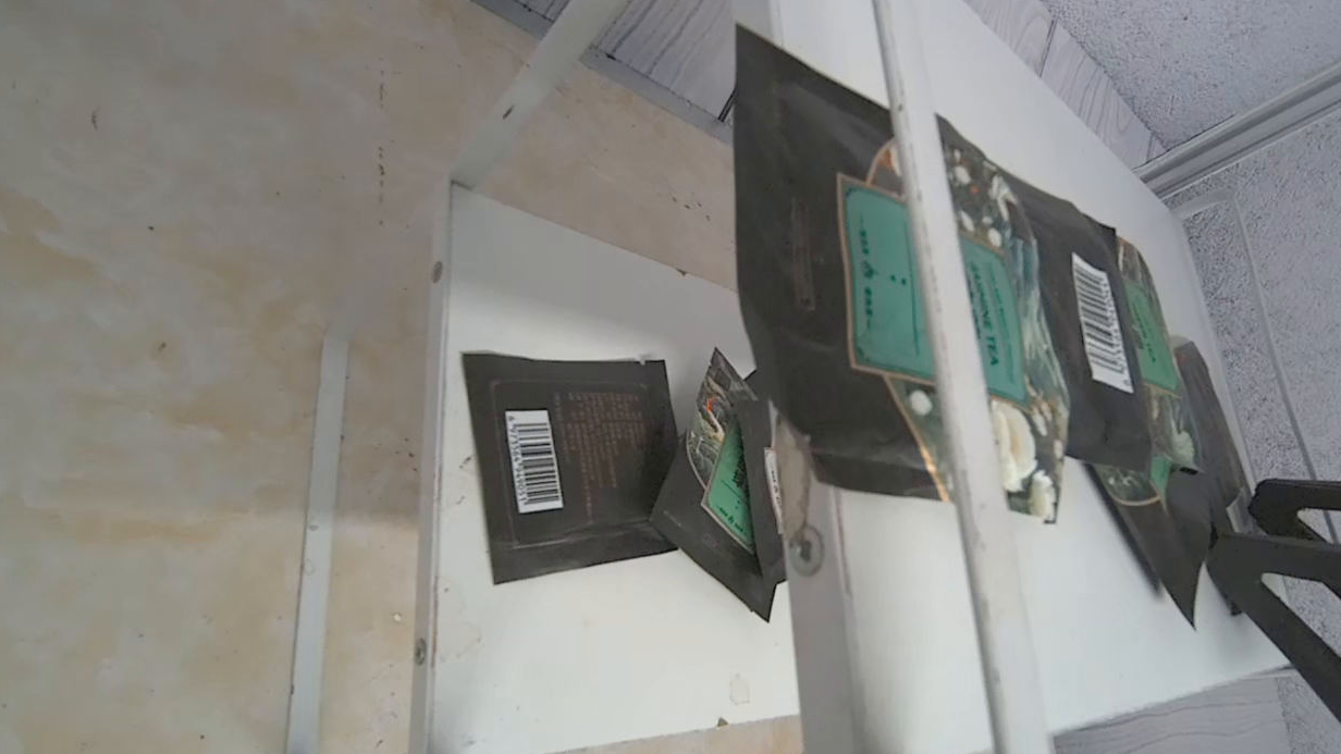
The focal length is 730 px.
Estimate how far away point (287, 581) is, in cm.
34.5
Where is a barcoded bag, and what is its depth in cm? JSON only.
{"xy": [567, 422], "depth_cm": 28.3}
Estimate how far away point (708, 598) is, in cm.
31.0
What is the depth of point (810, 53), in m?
0.150
